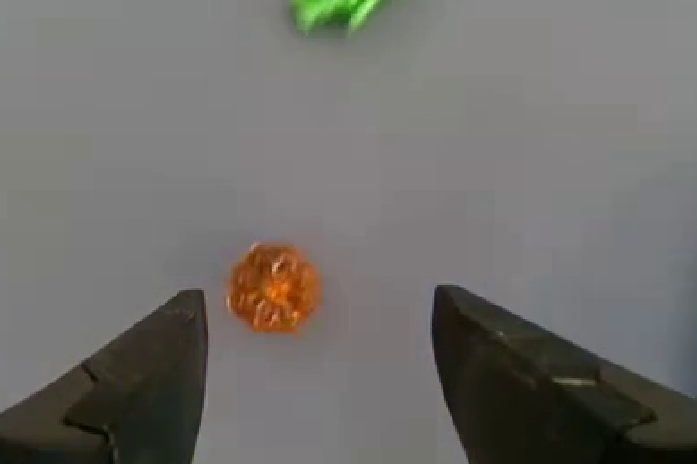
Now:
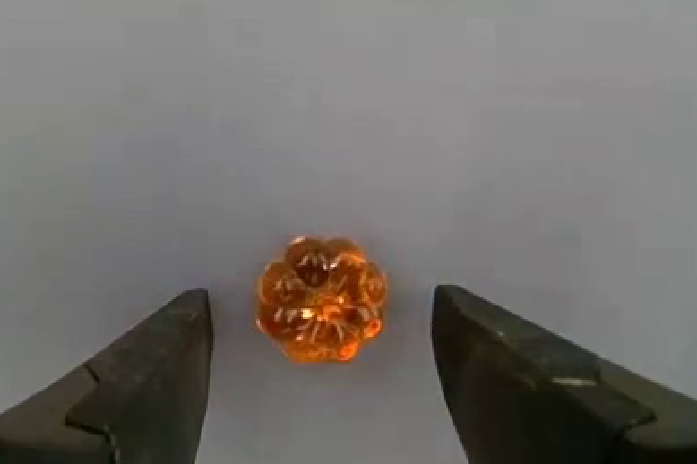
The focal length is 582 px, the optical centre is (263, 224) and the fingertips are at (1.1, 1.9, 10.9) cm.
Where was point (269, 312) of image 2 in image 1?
[236, 297]
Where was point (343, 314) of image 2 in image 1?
[288, 298]
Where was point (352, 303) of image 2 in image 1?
[294, 289]
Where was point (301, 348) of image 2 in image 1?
[260, 323]
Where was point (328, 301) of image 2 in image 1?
[277, 288]
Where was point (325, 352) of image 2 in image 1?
[277, 325]
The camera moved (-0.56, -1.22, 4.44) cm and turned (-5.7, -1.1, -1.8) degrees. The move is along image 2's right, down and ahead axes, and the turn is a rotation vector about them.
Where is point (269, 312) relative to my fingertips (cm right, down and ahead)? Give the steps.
Same point in image 1: (236, 297)
Lens distortion: small
With the camera's turn undone = (236, 297) rotated by (5.7, 1.1, 1.8) degrees = (246, 238)
Disparity in y = 238 - 312 = -74 px
Pixels from centre = 238 - 224 = 14 px
Depth = (focal length * move down - pixels from centre * move ahead) / disparity = (582 * (-1.22) - 14 * 4.44) / (-74) = (-710.04 - 62.16) / (-74) = -772.2 / (-74) = 10.4 cm
Right of the camera = (x - centre x) * depth / focal length = (269 - 263) * 10.4 / 582 = 0.1 cm
Down from the camera = (y - centre y) * depth / focal length = (312 - 224) * 10.4 / 582 = 1.6 cm
Offset = (right, down, depth) - fingertips = (0.1, 1.6, 10.4) - (1.1, 1.9, 10.9) = (-1.0, -0.3, -0.5) cm
Is that point where the fingertips would close? yes
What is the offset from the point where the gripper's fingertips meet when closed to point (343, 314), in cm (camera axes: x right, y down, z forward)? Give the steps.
Same point in image 1: (288, 298)
Lens distortion: small
With the camera's turn undone = (288, 298) rotated by (5.7, 1.1, 1.8) degrees = (298, 241)
Disparity in y = 241 - 314 = -73 px
Pixels from centre = 241 - 224 = 17 px
Depth = (focal length * move down - pixels from centre * move ahead) / disparity = (582 * (-1.22) - 17 * 4.44) / (-73) = (-710.04 - 75.48) / (-73) = -785.52 / (-73) = 10.8 cm
Right of the camera = (x - centre x) * depth / focal length = (343 - 263) * 10.8 / 582 = 1.5 cm
Down from the camera = (y - centre y) * depth / focal length = (314 - 224) * 10.8 / 582 = 1.7 cm
Offset = (right, down, depth) - fingertips = (1.5, 1.7, 10.8) - (1.1, 1.9, 10.9) = (0.4, -0.2, -0.1) cm
Is that point where the fingertips would close? yes
